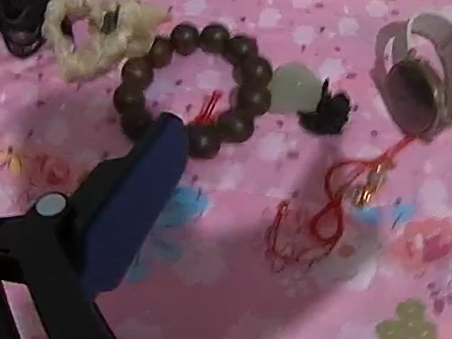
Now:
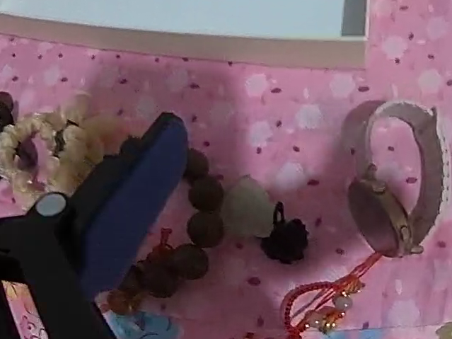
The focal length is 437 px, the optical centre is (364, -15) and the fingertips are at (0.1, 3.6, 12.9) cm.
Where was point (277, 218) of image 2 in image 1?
[325, 91]
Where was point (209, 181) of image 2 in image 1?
[257, 61]
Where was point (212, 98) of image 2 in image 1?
[261, 5]
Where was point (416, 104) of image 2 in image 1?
[444, 17]
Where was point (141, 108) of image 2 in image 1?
[191, 7]
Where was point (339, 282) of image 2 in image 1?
[373, 161]
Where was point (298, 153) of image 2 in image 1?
[338, 52]
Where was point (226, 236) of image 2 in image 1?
[271, 107]
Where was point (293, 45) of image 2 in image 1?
out of view
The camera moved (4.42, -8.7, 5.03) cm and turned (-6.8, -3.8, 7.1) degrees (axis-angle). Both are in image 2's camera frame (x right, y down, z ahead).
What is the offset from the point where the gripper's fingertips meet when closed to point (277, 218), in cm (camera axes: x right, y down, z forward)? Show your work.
Match in image 1: (325, 91)
Lens distortion: too large to triangulate
Depth ≈ 20.2 cm
Right of the camera ≈ -4.5 cm
Down from the camera ≈ 12.2 cm
From the fingertips = (right, down, depth) - fingertips = (-4.5, 12.2, 20.2) - (0.1, 3.6, 12.9) = (-4.6, 8.6, 7.3) cm
Between the fingers? no
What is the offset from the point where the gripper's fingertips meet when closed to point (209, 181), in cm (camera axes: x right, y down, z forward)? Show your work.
Match in image 1: (257, 61)
Lens distortion: too large to triangulate
Depth ≈ 21.0 cm
Right of the camera ≈ -8.4 cm
Down from the camera ≈ 10.7 cm
From the fingertips = (right, down, depth) - fingertips = (-8.4, 10.7, 21.0) - (0.1, 3.6, 12.9) = (-8.5, 7.1, 8.1) cm
Between the fingers? no
